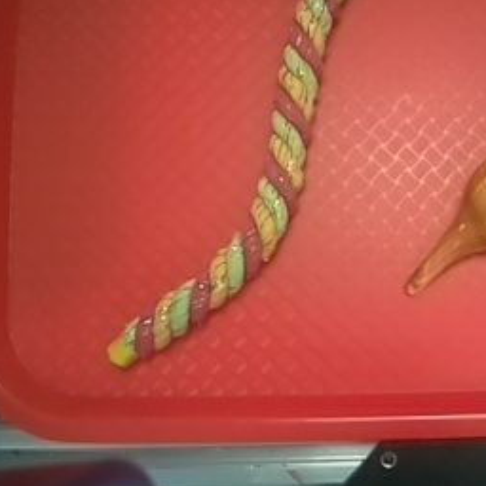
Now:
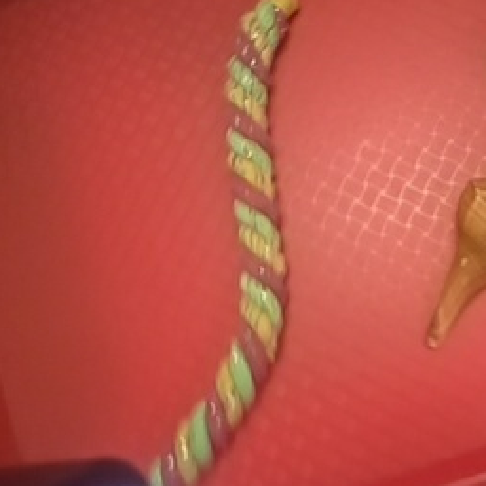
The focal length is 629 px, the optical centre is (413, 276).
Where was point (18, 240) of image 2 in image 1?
[63, 85]
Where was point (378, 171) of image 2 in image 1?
[410, 125]
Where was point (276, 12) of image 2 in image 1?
out of view
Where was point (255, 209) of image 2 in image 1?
[290, 124]
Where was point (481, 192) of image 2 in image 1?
out of view
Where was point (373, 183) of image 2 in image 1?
[402, 134]
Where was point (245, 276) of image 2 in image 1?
[264, 180]
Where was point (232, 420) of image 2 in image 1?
[214, 303]
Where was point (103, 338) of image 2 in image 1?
[116, 198]
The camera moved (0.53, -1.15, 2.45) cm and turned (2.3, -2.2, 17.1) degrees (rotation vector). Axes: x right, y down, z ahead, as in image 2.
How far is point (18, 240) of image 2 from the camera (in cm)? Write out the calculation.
Match in image 1: (63, 85)
Lens distortion: too large to triangulate
Depth ≈ 27.8 cm
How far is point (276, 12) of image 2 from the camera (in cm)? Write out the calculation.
Match in image 1: out of view, so can't triangulate
Depth ≈ 27.2 cm
